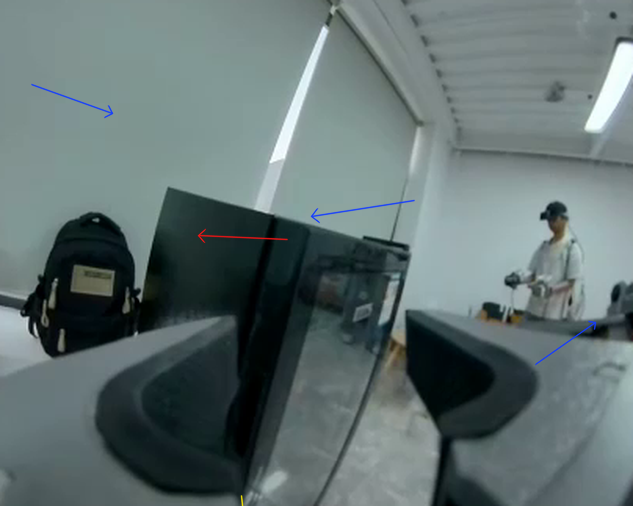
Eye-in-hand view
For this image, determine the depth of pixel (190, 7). Around 1.9 feet.
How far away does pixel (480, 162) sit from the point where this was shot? Around 9.3 feet.
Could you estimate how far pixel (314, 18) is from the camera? Around 3.3 feet.
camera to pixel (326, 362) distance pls Around 1.0 feet.
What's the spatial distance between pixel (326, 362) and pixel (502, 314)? Around 10.9 feet.
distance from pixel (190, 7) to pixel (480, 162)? Around 12.1 feet.
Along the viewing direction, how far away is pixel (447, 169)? Around 9.8 feet.
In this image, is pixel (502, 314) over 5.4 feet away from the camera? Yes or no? Yes.
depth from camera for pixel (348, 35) Around 4.1 feet.
